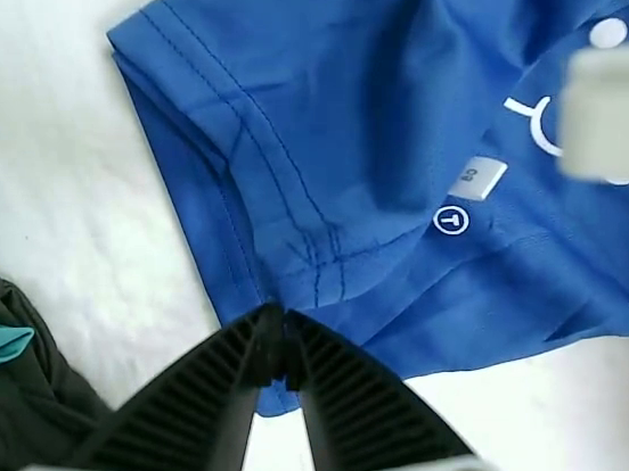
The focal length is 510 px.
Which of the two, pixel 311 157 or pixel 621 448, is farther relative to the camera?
pixel 621 448

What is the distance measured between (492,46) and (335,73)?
52 millimetres

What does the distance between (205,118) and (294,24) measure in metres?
0.044

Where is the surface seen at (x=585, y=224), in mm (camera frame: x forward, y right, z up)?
(198, 103, 4)

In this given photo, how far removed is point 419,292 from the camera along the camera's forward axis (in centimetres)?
20.3

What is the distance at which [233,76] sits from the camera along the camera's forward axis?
0.591 ft

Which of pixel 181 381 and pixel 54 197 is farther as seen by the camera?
pixel 54 197

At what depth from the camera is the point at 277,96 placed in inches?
7.24

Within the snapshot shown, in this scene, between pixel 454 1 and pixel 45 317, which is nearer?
pixel 454 1

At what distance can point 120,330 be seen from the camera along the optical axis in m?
0.215

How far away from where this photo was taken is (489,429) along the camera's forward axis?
22.8 cm

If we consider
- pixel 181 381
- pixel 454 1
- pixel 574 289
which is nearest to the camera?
pixel 181 381

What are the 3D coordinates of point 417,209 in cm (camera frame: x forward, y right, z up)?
(18.0, 3.6, 0.9)

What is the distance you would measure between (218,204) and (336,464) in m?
0.129

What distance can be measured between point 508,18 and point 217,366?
14.0 centimetres

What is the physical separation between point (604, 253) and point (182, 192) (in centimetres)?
16.4

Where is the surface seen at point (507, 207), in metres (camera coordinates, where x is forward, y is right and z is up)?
(0.195, 0.072, 0.010)

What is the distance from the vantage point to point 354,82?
181 millimetres

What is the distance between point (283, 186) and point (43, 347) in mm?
117

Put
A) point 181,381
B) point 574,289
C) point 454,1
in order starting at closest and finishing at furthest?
point 181,381 → point 454,1 → point 574,289

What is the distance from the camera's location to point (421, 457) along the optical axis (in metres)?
0.083

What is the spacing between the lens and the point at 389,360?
209 millimetres

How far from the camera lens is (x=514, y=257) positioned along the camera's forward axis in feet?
0.649
